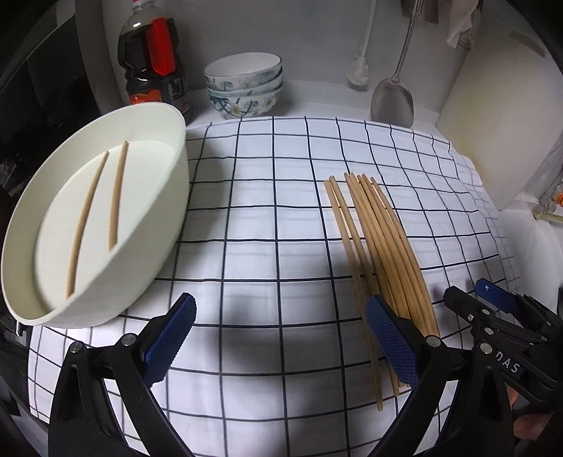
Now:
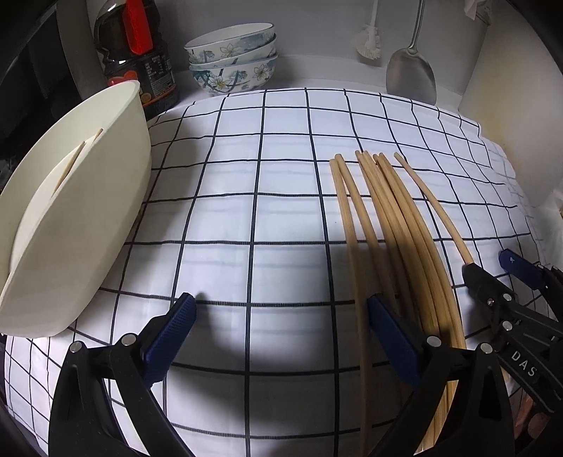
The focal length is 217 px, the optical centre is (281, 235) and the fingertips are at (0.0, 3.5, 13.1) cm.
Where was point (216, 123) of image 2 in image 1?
[236, 146]
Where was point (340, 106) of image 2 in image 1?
[333, 134]
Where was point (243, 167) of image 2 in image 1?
[262, 185]
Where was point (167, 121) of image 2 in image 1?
[191, 140]
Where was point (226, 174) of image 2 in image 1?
[250, 190]
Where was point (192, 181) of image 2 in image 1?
[224, 194]
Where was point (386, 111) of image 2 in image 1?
[369, 137]
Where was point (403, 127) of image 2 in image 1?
[382, 150]
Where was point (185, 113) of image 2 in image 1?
[206, 133]
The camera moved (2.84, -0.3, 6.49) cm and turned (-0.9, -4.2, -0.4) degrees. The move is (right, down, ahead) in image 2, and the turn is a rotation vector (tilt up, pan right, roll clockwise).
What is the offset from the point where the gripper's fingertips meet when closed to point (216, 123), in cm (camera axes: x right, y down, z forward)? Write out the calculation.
In image 1: (236, 146)
Lens distortion: too large to triangulate
Depth ≈ 19.6 cm
Right of the camera ≈ -6.7 cm
Down from the camera ≈ -11.6 cm
From the fingertips = (right, down, depth) - fingertips = (-6.7, -11.6, 19.6) - (0.0, 3.5, 13.1) = (-6.7, -15.1, 6.5) cm
Between the fingers? no
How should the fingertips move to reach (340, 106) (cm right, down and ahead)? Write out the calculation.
In image 1: (333, 134)
Lens distortion: too large to triangulate
Depth ≈ 20.4 cm
Right of the camera ≈ 6.6 cm
Down from the camera ≈ -14.3 cm
From the fingertips = (right, down, depth) - fingertips = (6.6, -14.3, 20.4) - (0.0, 3.5, 13.1) = (6.6, -17.8, 7.3) cm
Between the fingers? no
